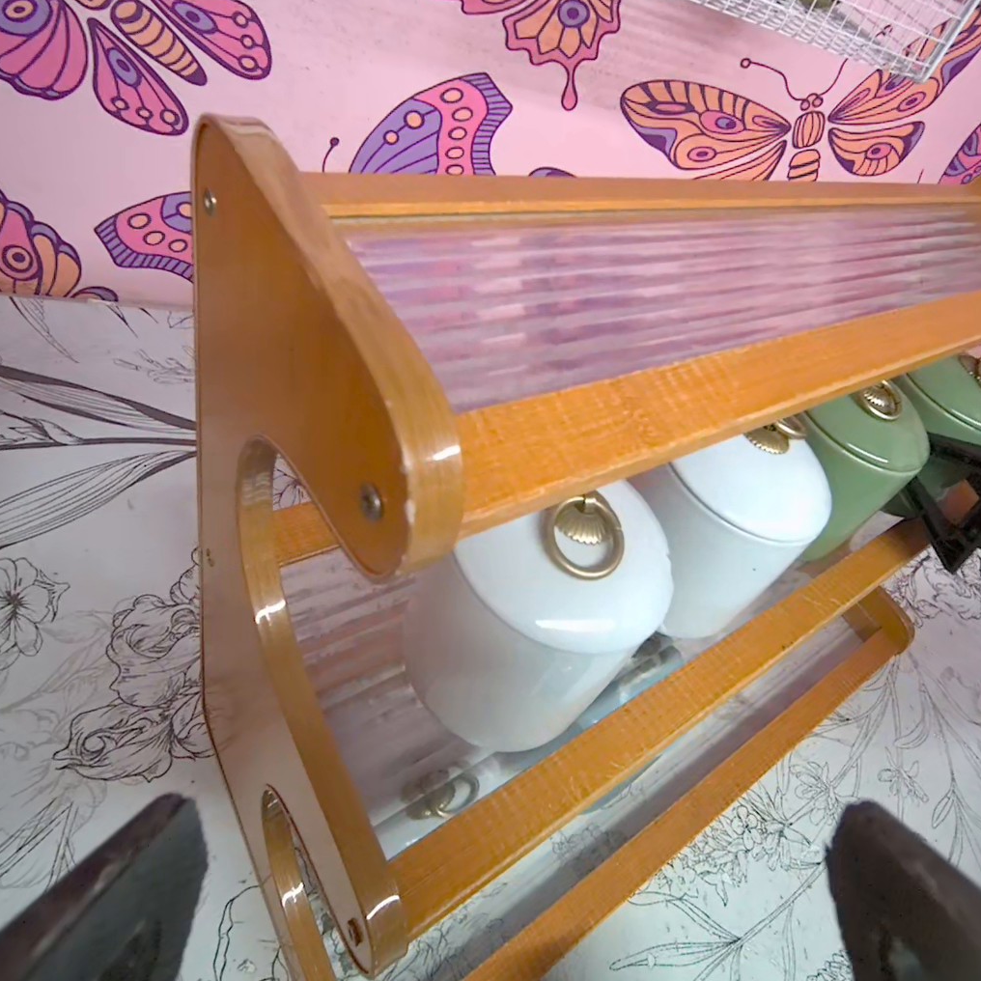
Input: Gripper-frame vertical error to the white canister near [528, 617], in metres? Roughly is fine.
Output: 0.03 metres down
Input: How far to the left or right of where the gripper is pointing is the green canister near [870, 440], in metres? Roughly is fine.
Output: 0.16 metres right
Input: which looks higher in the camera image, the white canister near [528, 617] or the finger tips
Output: the white canister near [528, 617]
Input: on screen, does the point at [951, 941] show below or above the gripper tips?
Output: below
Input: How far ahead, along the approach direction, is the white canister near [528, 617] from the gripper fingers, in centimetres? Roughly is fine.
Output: roughly 8 centimetres
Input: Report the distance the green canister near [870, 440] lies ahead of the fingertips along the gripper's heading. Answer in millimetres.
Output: roughly 206 millimetres
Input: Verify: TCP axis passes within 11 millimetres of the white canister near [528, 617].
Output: no
